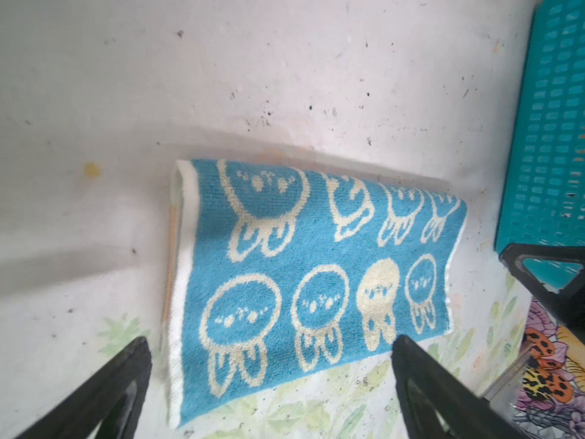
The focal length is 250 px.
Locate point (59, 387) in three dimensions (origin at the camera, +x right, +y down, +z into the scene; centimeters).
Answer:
(-11.0, 7.4, 11.0)

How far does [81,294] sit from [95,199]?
1.65 inches

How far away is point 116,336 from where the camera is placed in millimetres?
119

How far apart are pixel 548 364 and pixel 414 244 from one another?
630 mm

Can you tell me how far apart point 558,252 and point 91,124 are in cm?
31.2

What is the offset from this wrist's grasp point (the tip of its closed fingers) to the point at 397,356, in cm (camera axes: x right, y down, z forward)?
(4.8, 0.1, 0.3)

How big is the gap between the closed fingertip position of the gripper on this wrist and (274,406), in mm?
129

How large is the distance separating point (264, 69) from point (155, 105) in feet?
0.197

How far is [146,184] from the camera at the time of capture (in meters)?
0.112

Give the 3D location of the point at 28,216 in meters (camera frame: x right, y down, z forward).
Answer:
(-0.107, -0.001, 0.091)

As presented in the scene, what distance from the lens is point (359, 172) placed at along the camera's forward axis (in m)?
0.188

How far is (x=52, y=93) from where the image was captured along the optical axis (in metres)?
0.087

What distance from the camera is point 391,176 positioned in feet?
0.686

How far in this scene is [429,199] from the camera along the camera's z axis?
0.681 feet

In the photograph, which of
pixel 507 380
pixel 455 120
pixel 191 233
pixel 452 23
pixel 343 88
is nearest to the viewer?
pixel 191 233

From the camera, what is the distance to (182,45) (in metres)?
0.108

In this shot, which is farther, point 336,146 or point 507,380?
point 507,380

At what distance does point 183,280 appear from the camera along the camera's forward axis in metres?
0.111

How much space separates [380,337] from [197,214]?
0.568 ft

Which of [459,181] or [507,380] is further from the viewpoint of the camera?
[507,380]

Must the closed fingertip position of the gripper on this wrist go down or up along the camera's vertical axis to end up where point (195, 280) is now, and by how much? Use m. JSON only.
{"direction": "up", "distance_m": 0.021}

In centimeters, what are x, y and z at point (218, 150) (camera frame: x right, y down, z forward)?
(-4.0, -3.4, 12.7)

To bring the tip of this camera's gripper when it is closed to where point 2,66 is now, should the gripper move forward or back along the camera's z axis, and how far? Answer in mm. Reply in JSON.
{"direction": "back", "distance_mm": 17}

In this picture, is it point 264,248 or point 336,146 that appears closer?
point 264,248

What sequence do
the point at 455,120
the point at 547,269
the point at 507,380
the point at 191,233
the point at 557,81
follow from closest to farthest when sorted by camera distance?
the point at 191,233
the point at 455,120
the point at 557,81
the point at 547,269
the point at 507,380

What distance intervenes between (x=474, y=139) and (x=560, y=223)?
4.95 inches

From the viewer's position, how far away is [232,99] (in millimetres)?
125
